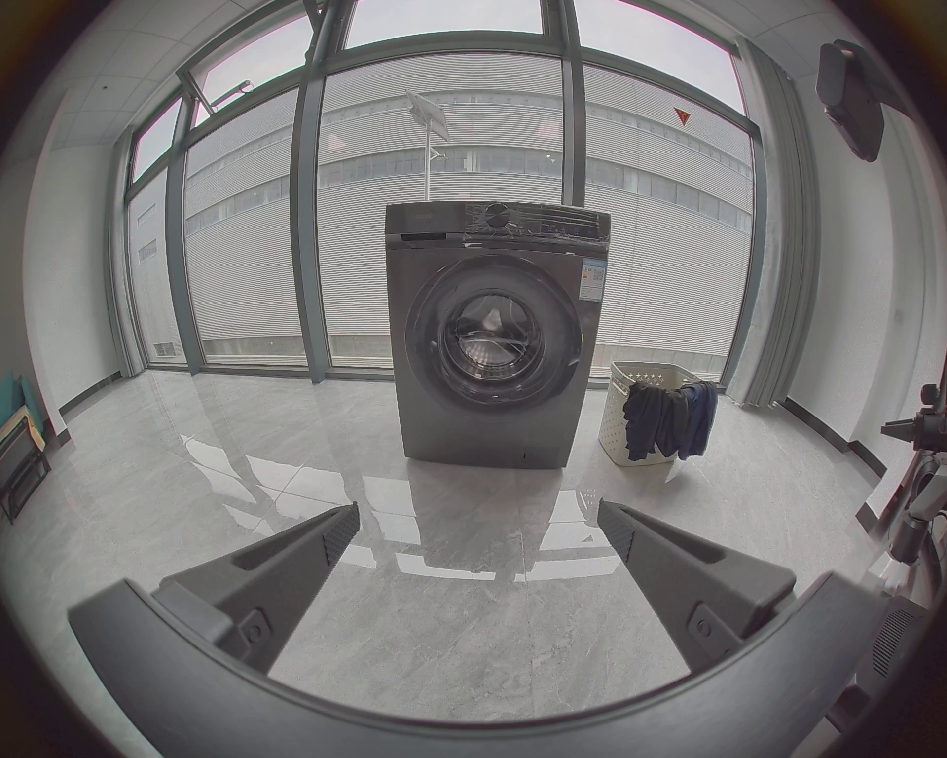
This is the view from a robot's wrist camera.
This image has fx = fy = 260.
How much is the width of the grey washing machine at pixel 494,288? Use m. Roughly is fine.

approx. 0.57 m

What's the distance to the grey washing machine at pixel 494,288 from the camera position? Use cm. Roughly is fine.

approx. 63 cm

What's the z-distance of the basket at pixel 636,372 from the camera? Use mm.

approx. 964 mm

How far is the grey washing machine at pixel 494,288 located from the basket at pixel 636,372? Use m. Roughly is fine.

approx. 0.74 m

